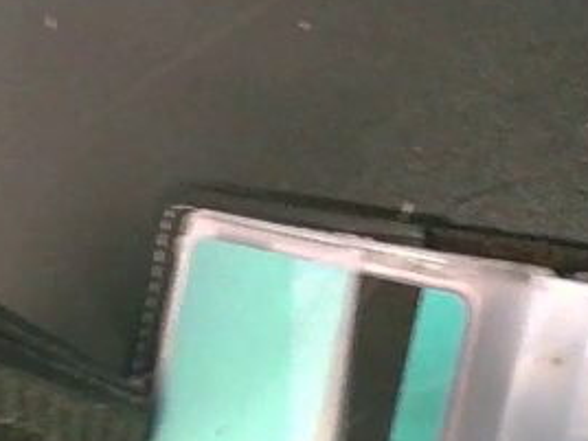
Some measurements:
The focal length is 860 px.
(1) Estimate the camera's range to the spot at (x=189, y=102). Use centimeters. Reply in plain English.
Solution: From the lens, the spot at (x=189, y=102) is about 16 cm away.
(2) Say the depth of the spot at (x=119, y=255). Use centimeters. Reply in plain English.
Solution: The estimated depth of the spot at (x=119, y=255) from the camera is 17 cm.
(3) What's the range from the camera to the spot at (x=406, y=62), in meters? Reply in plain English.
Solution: The distance between the lens and the spot at (x=406, y=62) is 0.13 m.
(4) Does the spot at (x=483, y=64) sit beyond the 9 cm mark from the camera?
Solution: yes
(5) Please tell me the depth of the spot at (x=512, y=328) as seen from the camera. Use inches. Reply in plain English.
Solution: The camera is separated from the spot at (x=512, y=328) by 4 in.
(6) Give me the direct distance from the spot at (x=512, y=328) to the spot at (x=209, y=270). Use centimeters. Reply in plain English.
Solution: Measured in 3D, the distance from the spot at (x=512, y=328) to the spot at (x=209, y=270) is 5 cm.
